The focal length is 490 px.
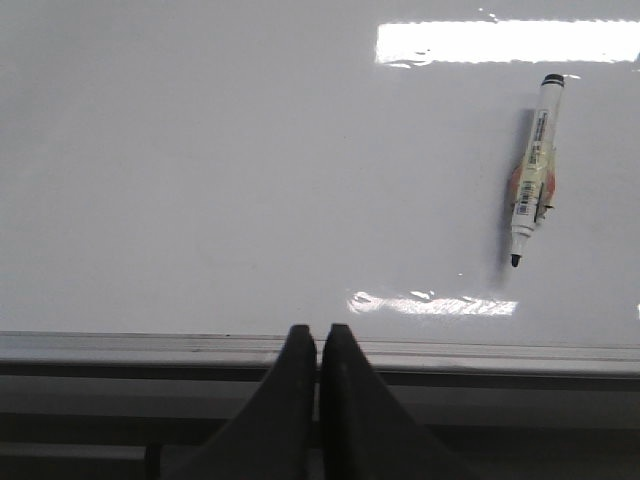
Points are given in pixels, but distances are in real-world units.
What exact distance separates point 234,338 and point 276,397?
25.1 centimetres

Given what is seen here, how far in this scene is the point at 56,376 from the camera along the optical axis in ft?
1.055

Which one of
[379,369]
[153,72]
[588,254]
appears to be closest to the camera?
[379,369]

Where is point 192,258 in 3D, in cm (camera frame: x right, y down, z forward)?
(-8.7, 2.6, 33.4)

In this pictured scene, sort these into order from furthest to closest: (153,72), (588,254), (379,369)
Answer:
(153,72) → (588,254) → (379,369)

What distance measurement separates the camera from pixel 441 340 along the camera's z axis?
327 millimetres

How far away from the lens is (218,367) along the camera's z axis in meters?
0.317

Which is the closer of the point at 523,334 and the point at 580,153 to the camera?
the point at 523,334

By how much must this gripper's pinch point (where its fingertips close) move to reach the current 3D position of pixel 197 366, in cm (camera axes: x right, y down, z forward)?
(-7.8, 6.0, 20.0)

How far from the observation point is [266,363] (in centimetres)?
31.6

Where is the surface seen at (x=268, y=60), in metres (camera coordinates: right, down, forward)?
(-0.039, -0.119, 0.370)

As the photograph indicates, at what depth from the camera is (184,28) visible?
0.375m

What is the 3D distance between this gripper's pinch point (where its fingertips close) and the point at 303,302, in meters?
0.214

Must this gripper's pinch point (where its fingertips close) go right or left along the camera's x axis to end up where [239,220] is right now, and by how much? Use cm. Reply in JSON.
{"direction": "left", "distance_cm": 5.6}

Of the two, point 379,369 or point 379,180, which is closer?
point 379,369

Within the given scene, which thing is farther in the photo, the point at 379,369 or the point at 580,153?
the point at 580,153

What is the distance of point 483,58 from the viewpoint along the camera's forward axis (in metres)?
0.374

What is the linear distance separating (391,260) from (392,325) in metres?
0.043

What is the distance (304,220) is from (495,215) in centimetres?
13.4

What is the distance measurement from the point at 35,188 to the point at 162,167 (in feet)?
0.282

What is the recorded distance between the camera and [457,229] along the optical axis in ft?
1.126

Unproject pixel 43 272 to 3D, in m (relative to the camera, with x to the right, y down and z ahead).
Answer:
(-0.183, 0.035, 0.329)

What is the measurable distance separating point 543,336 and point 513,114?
0.520 ft

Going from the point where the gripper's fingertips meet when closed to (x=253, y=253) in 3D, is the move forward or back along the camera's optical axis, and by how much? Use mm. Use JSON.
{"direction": "forward", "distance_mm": 219}

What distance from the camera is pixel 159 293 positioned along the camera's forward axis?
0.328 metres

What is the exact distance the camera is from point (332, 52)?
0.373 meters
